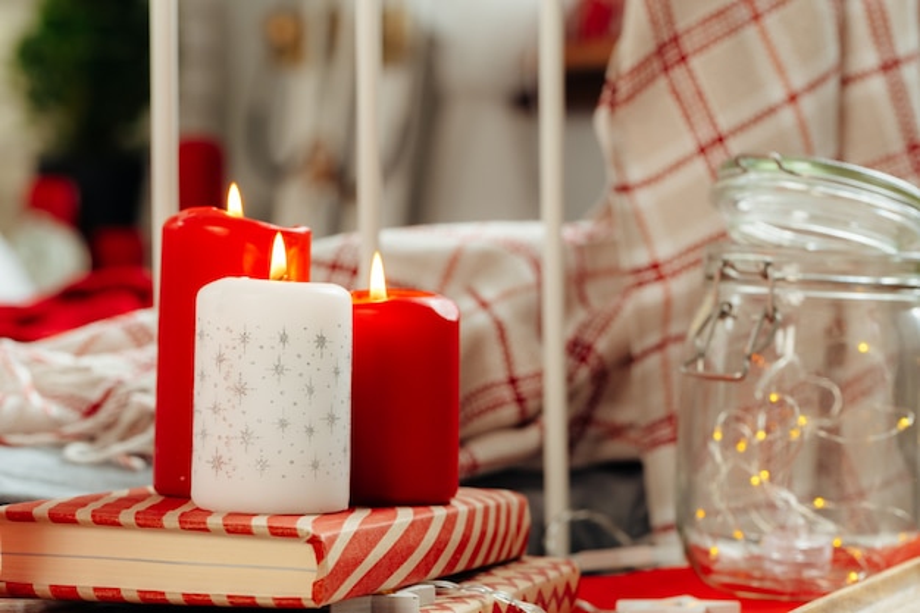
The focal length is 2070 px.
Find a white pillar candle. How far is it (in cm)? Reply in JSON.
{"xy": [274, 397], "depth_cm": 84.2}
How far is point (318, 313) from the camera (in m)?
0.848
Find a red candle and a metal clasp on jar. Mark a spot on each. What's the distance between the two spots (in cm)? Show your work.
Red candle: pixel (180, 288), depth ≈ 90.4 cm
Metal clasp on jar: pixel (728, 313), depth ≈ 105.7 cm
Gap across the image ≈ 26.0 cm
Depth gap = 105.7 − 90.4 = 15.3 cm
Distance = √(gap across the image² + depth gap²) = √(26.0² + 15.3²) = 30.2 cm
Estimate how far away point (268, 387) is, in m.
0.842
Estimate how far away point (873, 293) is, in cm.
103.9
